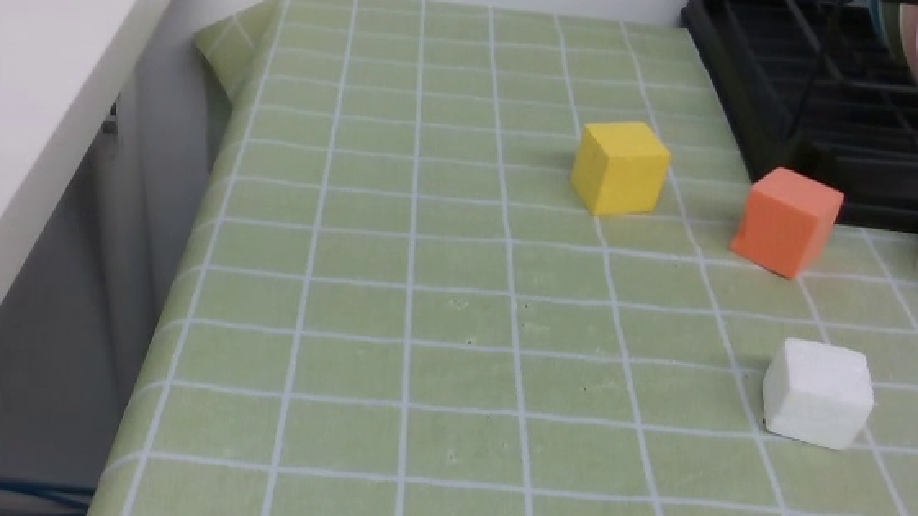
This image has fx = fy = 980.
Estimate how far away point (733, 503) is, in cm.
38.7
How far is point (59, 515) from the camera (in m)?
1.209
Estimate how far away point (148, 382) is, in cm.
42.3
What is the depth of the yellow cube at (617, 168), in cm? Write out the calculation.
Actual span: about 5.2 cm
Edges: (573, 168), (666, 168)
Span in the image = 666 - 573 = 93 px
Depth = focal length * actual span / span in the image = 980 * 5.2 / 93 = 54.8 cm
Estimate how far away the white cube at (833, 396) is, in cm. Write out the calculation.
Actual span: about 4.3 cm
Edges: (765, 378), (871, 407)
Span in the image = sqrt((871 - 765)^2 + (407 - 378)^2) = 110 px
Depth = focal length * actual span / span in the image = 980 * 4.3 / 110 = 38.3 cm
